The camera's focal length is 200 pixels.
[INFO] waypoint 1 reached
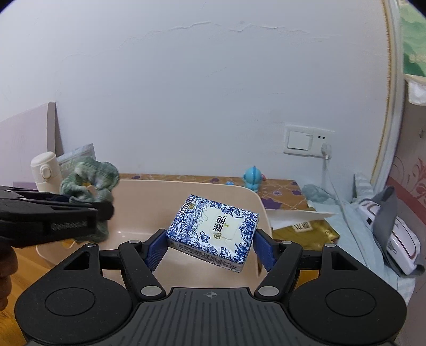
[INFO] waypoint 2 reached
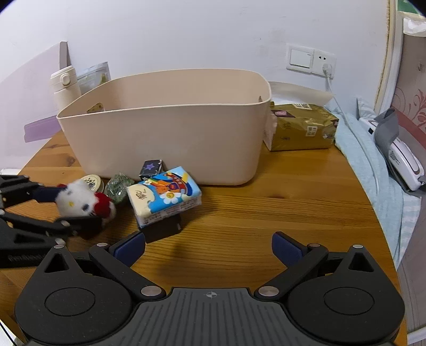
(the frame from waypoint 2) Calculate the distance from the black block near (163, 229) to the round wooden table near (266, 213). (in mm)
120 mm.
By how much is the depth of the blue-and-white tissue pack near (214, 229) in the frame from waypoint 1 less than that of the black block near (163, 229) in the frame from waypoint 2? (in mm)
65 mm.
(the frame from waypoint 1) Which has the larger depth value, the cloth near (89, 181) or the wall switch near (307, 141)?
The wall switch.
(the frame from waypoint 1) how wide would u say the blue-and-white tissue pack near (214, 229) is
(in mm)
57 mm.
